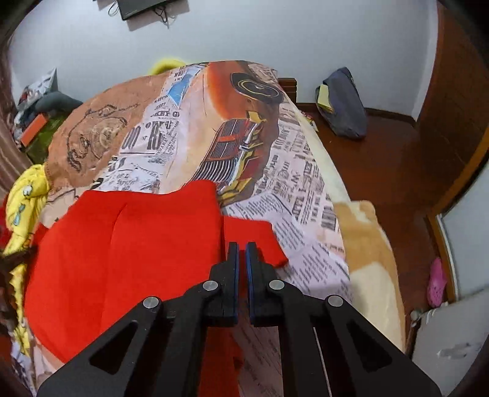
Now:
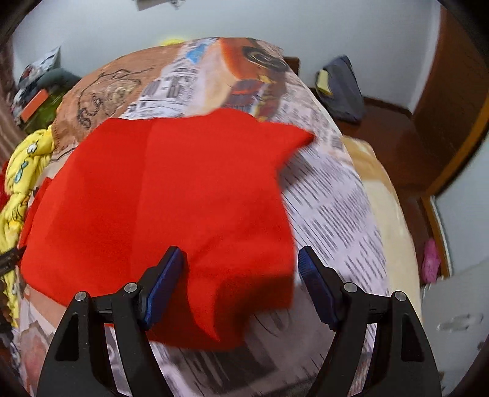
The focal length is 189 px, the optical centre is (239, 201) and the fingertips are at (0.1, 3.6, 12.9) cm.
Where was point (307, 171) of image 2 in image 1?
[284, 276]
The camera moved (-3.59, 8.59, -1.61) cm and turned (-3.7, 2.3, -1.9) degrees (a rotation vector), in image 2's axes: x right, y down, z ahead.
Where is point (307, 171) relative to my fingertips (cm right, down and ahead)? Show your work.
In image 1: (284, 276)
Lens distortion: small
Corrected for the turn = (284, 276) rotated by (3.7, -2.3, 1.9) degrees = (273, 263)
Disparity in y = 263 - 171 = 92 px
Pixels from centre = 263 - 201 = 62 px
Depth = (focal length * move down - pixels from centre * move ahead) / disparity = (189 * 8.59 - 62 * (-1.61)) / 92 = (1623.51 - (-99.82)) / 92 = 1723.33 / 92 = 18.7 cm
Right of the camera ≈ 7.2 cm
Down from the camera ≈ -3.1 cm
From the fingertips = (right, down, depth) - fingertips = (7.2, -3.1, 18.7) - (0.1, 3.6, 12.9) = (7.1, -6.7, 5.8) cm
Is that point where the fingertips would close? no
